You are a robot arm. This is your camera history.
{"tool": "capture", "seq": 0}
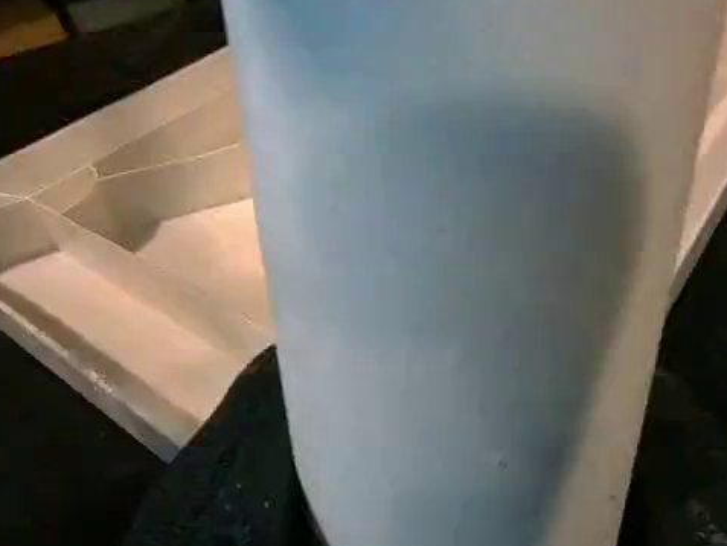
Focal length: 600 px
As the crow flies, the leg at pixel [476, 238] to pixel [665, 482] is 4.1 centimetres.
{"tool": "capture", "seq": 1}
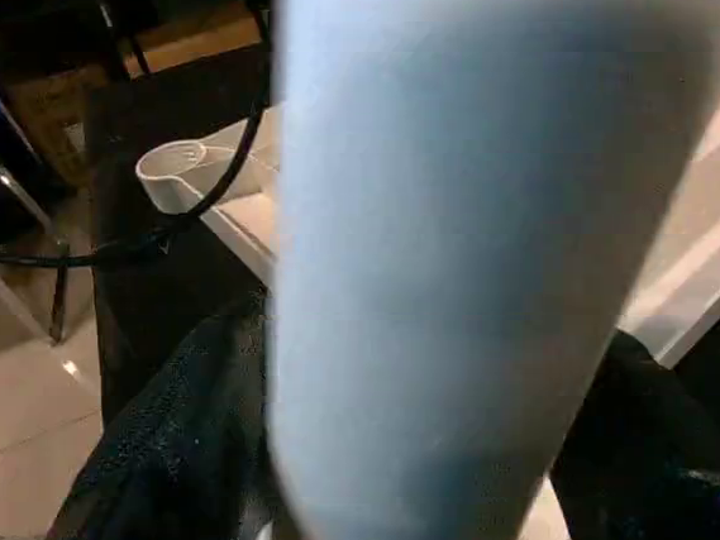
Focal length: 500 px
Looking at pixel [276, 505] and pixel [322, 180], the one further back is pixel [276, 505].
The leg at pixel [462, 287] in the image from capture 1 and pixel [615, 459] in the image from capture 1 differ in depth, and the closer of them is the leg at pixel [462, 287] in the image from capture 1.
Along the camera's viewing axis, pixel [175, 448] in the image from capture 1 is 6.1 centimetres out.
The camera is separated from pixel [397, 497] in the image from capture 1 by 6.3 centimetres.
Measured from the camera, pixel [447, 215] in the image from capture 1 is 4.7 centimetres away.
